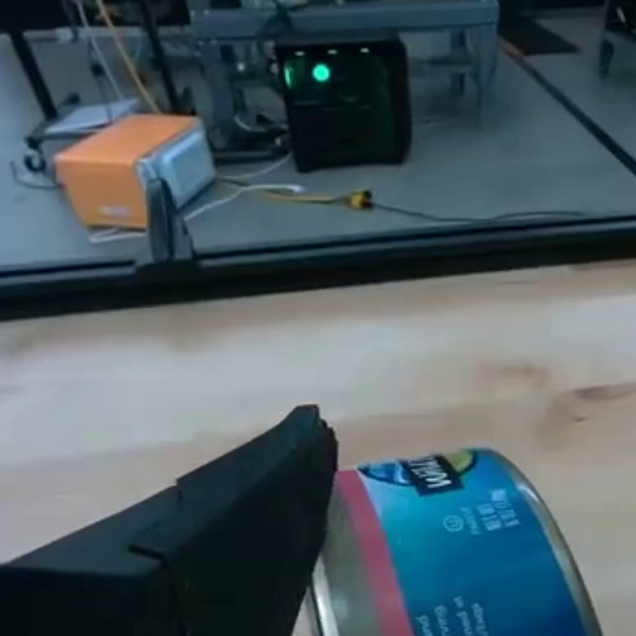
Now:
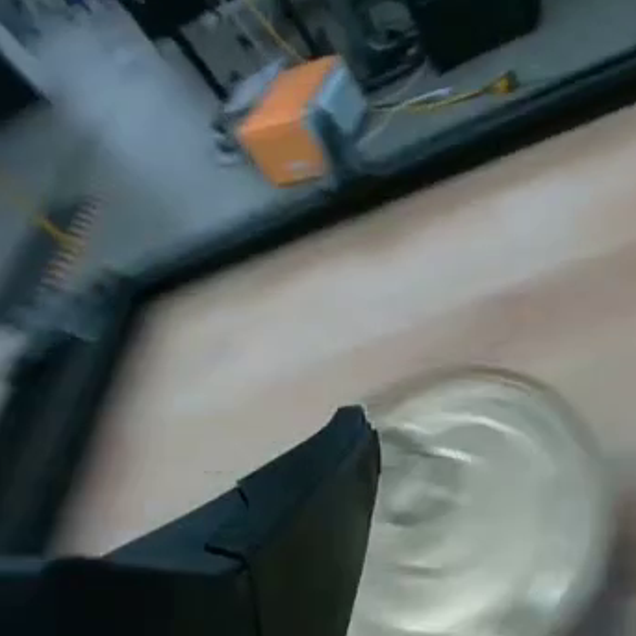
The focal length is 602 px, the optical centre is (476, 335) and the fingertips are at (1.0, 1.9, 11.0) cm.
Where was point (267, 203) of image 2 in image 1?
[66, 255]
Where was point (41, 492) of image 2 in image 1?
out of view
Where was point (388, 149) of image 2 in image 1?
[221, 241]
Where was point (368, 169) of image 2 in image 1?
[193, 256]
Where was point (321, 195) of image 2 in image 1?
[132, 268]
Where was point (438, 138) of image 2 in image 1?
[277, 249]
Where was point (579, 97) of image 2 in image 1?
[428, 248]
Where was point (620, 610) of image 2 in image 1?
out of view
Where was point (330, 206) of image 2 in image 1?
[139, 285]
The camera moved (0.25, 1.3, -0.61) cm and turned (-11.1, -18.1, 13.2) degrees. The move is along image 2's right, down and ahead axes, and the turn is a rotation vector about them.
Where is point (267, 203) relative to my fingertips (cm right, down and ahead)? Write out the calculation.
In image 1: (66, 255)
Lens distortion: small, but the parallax is too slight for a reliable depth
Estimated depth ≈ 32.6 cm
Right of the camera = (x − centre x) × depth ÷ focal length = (267 − 476) × 32.6 ÷ 602 = -11.3 cm
Down from the camera = (y − centre y) × depth ÷ focal length = (203 − 335) × 32.6 ÷ 602 = -7.1 cm
Offset = (right, down, depth) − fingertips = (-11.3, -7.1, 32.6) − (1.0, 1.9, 11.0) = (-12.3, -9.0, 21.6) cm
Between the fingers? no
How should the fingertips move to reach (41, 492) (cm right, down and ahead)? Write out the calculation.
In image 1: out of view, so can't triangulate
Estimated depth ≈ 24.7 cm
Right of the camera ≈ -18.1 cm
Down from the camera ≈ 6.5 cm
Offset = (right, down, depth) − fingertips = (-18.1, 6.5, 24.7) − (1.0, 1.9, 11.0) = (-19.1, 4.6, 13.7) cm
Between the fingers? no
